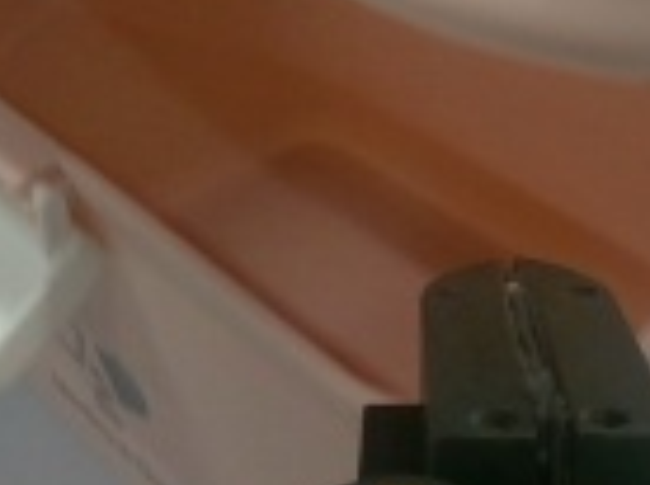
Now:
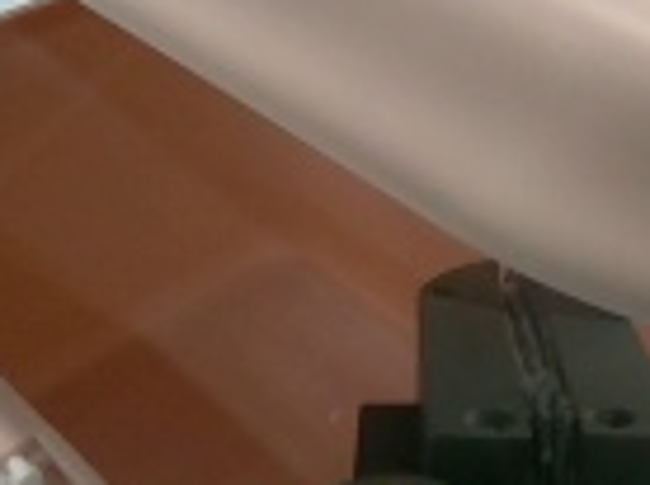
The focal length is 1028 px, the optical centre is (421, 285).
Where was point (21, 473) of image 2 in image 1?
[44, 199]
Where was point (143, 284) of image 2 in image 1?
[174, 160]
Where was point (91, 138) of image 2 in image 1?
out of view
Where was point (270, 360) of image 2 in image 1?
[301, 233]
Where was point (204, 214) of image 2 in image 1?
[233, 91]
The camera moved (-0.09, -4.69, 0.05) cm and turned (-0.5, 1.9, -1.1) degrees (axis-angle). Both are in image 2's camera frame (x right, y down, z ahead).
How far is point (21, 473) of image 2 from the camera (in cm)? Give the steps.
In image 1: (44, 199)
Lens distortion: small
Corrected for the turn = (44, 199) rotated by (0.5, -1.9, 1.1) degrees = (6, 181)
Parallax in y = 181 - 473 = -292 px
Pixels from centre = 181 - 285 = -104 px
Depth = (focal length · move down - pixels from centre · move ahead) / parallax = (1028 · (-4.69) - (-104) · 0.05) / (-292) = (-4821.32 - (-5.2)) / (-292) = -4816.12 / (-292) = 16.5 cm
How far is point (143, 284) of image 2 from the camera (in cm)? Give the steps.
In image 1: (174, 160)
Lens distortion: small
Corrected for the turn = (174, 160) rotated by (0.5, -1.9, 1.1) degrees = (140, 145)
Parallax in y = 145 - 284 = -139 px
Pixels from centre = 145 - 285 = -140 px
Depth = (focal length · move down - pixels from centre · move ahead) / parallax = (1028 · (-4.69) - (-140) · 0.05) / (-139) = (-4821.32 - (-7)) / (-139) = -4814.32 / (-139) = 34.6 cm
